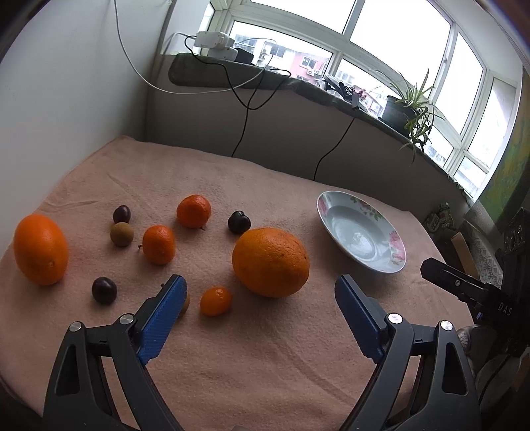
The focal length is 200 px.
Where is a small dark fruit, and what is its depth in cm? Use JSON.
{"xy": [238, 222], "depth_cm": 23.4}
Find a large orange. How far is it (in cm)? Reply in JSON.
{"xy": [269, 258], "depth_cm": 15.7}
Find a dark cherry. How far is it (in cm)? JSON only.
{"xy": [122, 213], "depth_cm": 18.7}
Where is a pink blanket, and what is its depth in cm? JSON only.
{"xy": [271, 364], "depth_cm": 13.7}
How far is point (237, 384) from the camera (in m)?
0.116
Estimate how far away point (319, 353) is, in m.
0.153
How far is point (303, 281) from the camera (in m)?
0.172
